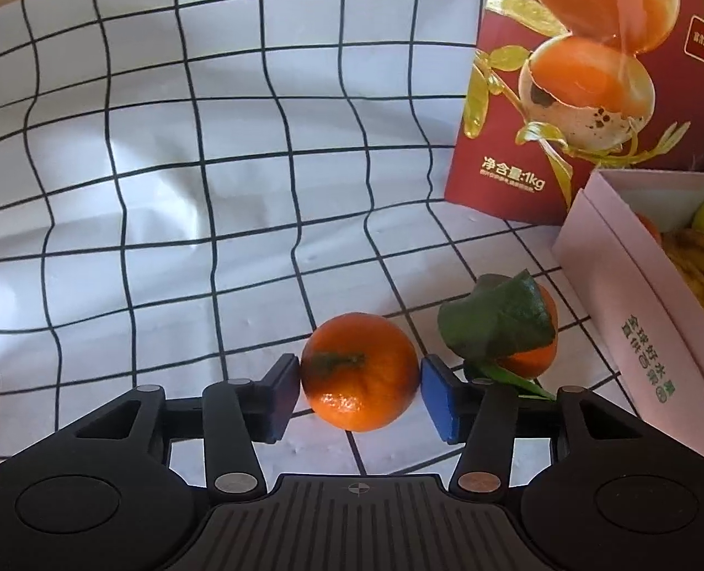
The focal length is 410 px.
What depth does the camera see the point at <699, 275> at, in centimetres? about 19 cm
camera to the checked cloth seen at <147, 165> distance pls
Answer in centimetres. about 18 cm
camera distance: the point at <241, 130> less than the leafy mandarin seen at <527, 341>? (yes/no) no
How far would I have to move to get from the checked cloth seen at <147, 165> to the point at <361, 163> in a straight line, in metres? about 0.12 m
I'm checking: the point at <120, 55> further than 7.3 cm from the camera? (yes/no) yes
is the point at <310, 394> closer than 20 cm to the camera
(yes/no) yes
